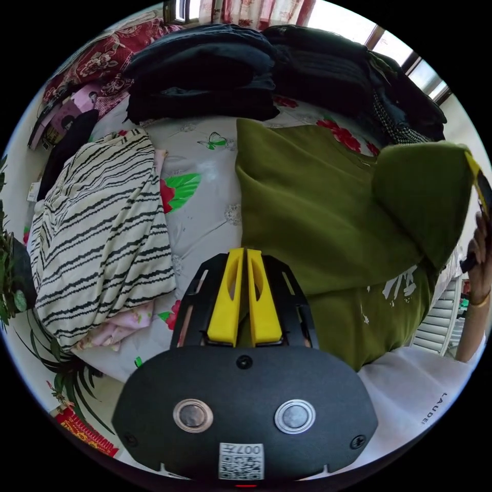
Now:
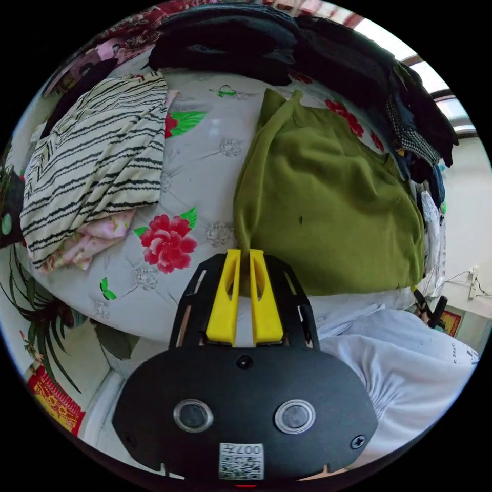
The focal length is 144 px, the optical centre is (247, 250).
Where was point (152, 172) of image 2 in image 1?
[162, 260]
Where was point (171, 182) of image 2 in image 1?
[183, 264]
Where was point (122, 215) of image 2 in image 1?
[143, 306]
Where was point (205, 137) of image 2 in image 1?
[207, 205]
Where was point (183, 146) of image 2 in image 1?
[187, 220]
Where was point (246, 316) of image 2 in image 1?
hidden
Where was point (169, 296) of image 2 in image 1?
hidden
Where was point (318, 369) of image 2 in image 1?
on the gripper
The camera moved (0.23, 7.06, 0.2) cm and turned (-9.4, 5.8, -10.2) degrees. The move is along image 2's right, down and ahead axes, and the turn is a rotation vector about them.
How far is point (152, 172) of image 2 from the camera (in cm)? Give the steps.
Same point in image 1: (162, 260)
Lens distortion: too large to triangulate
Depth ≈ 15.4 cm
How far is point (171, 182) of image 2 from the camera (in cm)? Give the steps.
Same point in image 1: (183, 264)
Lens distortion: too large to triangulate
Depth ≈ 18.1 cm
